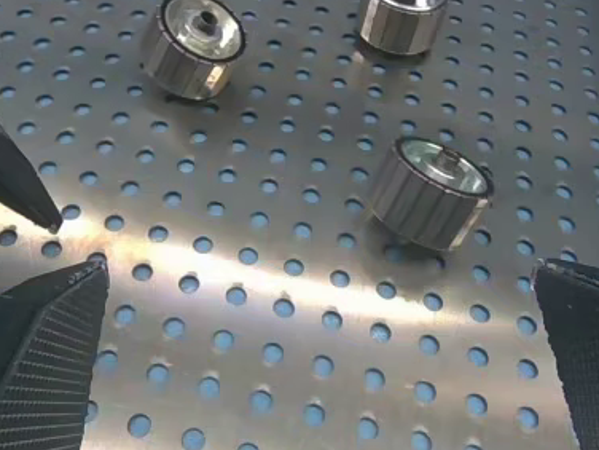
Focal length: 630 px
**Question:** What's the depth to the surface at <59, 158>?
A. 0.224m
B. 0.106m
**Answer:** A

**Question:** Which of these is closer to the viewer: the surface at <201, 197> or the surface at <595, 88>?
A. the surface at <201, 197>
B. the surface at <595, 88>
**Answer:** A

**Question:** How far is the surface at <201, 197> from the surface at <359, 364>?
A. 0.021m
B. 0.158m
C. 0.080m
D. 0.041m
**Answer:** C

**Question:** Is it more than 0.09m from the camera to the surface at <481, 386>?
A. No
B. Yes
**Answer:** B

